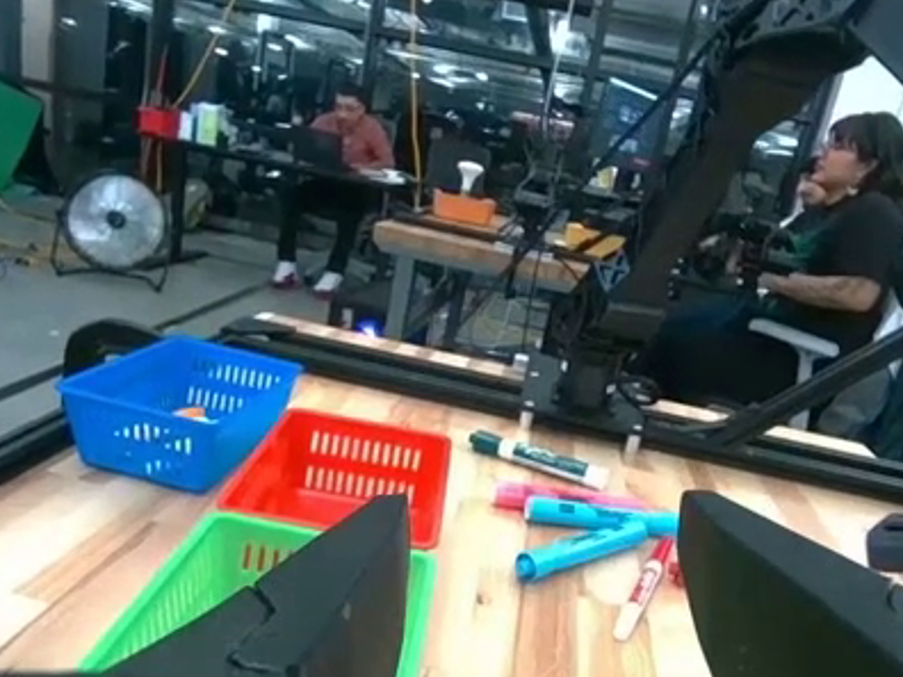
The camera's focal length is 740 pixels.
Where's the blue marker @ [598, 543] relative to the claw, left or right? right
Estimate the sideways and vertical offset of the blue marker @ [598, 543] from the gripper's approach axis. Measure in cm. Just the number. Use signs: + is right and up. [6.6, -20.4]
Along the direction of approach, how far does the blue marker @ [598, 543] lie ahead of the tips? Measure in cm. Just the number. 33.9
